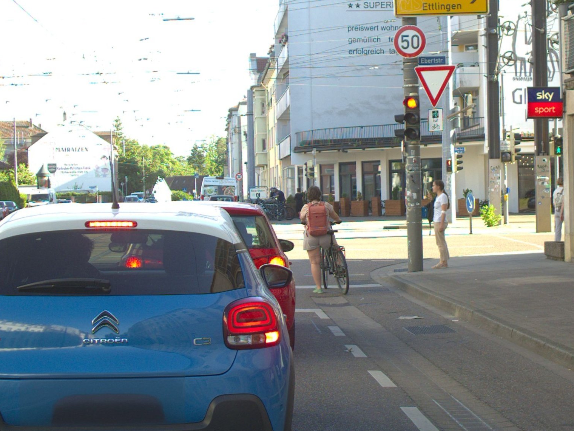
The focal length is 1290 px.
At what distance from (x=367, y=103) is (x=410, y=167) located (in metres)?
5.81

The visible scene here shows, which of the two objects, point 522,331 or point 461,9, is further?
point 461,9

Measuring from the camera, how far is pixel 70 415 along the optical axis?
18.1 feet

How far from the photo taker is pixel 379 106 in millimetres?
74045

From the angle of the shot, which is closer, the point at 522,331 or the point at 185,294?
the point at 185,294

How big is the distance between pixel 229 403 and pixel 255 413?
5.3 inches

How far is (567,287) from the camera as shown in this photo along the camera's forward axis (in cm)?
1778

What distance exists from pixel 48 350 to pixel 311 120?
68.8 m

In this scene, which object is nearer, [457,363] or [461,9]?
[457,363]

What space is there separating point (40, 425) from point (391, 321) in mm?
10725

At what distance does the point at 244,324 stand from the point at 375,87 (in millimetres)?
68802

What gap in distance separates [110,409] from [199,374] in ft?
1.34

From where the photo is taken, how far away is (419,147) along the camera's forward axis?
69.3 metres

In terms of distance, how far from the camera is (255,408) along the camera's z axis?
5.55 metres

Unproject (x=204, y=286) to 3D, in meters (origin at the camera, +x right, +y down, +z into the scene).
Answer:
(-0.37, 0.31, 5.76)

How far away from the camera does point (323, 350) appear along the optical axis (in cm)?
1297

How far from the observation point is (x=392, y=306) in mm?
17966

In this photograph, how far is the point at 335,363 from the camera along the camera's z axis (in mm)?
12008

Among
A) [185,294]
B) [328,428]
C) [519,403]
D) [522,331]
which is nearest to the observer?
[185,294]

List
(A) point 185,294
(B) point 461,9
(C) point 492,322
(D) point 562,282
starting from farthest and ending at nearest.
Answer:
1. (B) point 461,9
2. (D) point 562,282
3. (C) point 492,322
4. (A) point 185,294

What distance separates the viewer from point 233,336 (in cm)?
569

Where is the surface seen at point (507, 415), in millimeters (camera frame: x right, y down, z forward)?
(1550, 1395, 9100)

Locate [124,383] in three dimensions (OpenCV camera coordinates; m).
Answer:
(-0.69, 0.72, 5.55)
